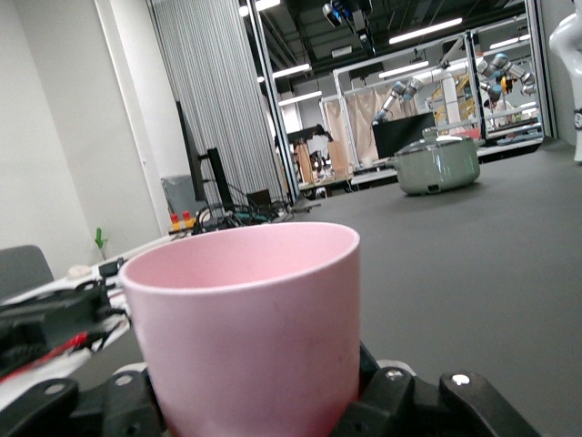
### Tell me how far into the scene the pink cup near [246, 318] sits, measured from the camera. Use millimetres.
It's about 79 millimetres away.

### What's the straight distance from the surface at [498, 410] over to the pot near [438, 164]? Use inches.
Looks like 40.7 inches.

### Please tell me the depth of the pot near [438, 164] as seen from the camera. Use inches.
Around 40.7 inches.

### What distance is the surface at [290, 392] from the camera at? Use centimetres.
Around 8.7 centimetres.

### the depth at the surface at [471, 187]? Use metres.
I'd estimate 1.032 metres.

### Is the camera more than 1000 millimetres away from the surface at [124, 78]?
yep

